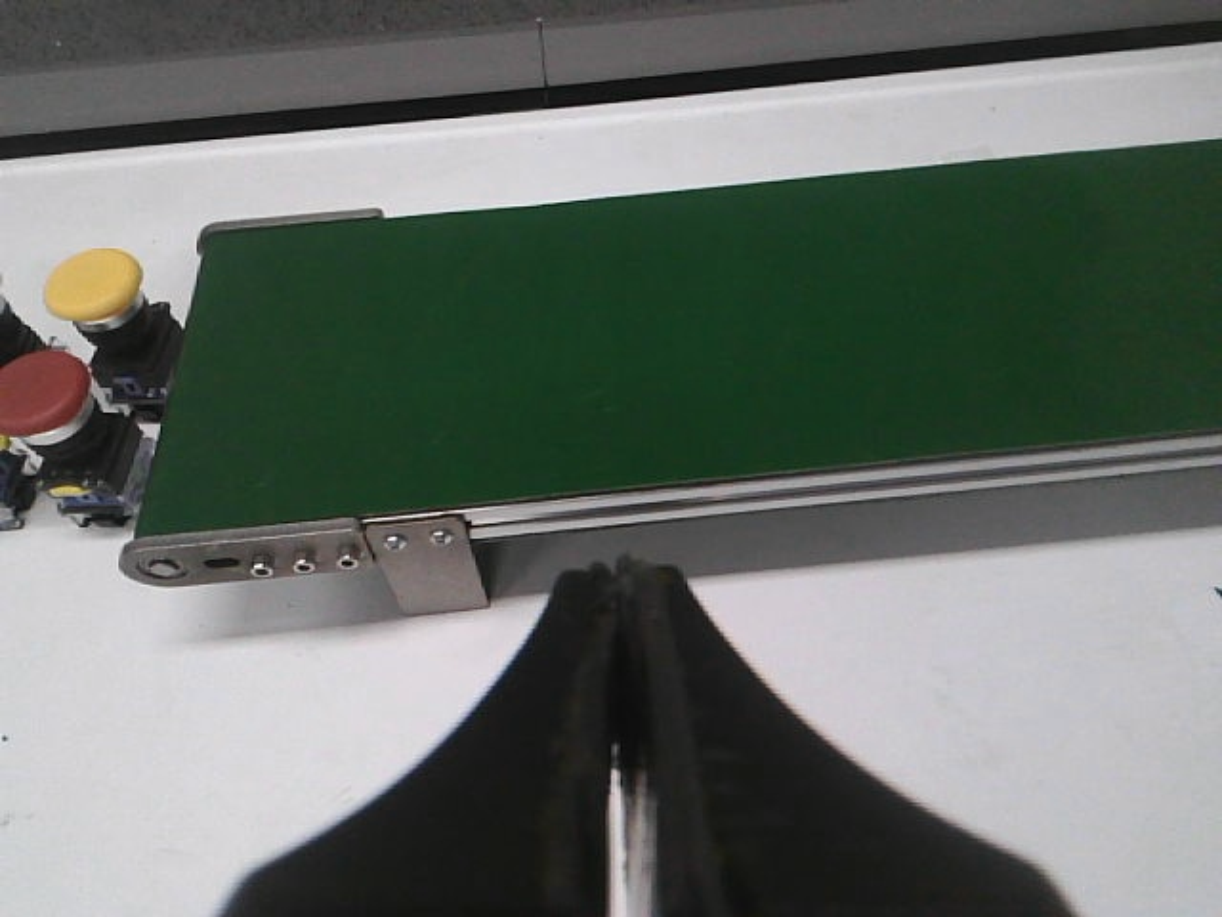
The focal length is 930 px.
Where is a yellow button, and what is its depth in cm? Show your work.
Position in the image: (96, 285)
Opposite edges: (46, 285), (138, 285)
Size in the image = 138 - 46 = 92 px
Physical size ≈ 3.6 cm
Depth = focal length × physical size / size in the image = 930 × 3.6 / 92 = 36.4 cm
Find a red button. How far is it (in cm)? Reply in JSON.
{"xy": [44, 383], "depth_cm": 34.6}
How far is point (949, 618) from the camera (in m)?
0.36
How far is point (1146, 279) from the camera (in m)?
0.37
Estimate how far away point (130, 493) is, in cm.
38.1
